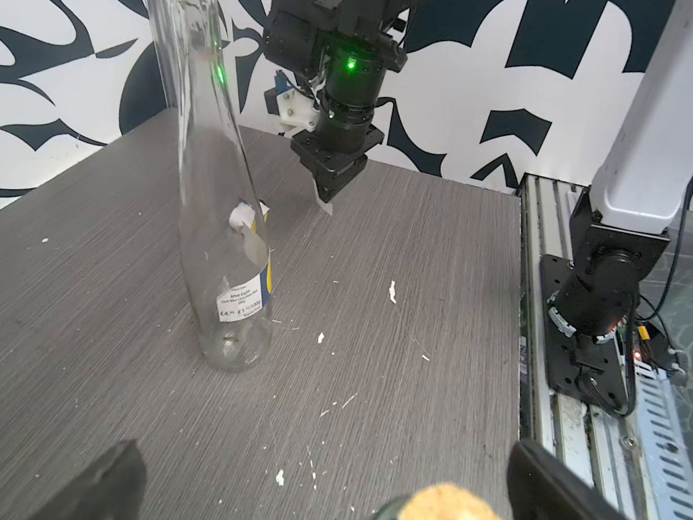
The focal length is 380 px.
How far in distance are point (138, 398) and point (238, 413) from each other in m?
0.097

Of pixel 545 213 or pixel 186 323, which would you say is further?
pixel 545 213

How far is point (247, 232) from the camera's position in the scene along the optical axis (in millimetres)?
296

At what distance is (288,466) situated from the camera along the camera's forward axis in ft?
1.086

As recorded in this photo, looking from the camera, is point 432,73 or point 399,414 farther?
point 432,73

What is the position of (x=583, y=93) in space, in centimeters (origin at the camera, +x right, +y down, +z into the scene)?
(36.0, -24.0, 60.7)

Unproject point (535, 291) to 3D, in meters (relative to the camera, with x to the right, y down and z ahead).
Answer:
(0.238, 0.037, 0.509)

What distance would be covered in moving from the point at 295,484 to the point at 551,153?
629 mm

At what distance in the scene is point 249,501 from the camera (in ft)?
1.014

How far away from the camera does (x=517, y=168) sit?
0.707m

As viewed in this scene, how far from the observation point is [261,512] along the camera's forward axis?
305mm

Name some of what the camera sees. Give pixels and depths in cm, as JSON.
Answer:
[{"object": "torn label remnant", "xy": [244, 301], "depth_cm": 31.7}]

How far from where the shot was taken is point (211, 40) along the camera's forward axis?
21.4 cm

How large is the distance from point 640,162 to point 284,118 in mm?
346

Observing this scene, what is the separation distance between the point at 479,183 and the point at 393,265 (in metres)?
0.329

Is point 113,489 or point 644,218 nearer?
point 113,489

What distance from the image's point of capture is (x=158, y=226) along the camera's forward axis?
0.523 m

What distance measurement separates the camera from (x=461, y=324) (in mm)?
463
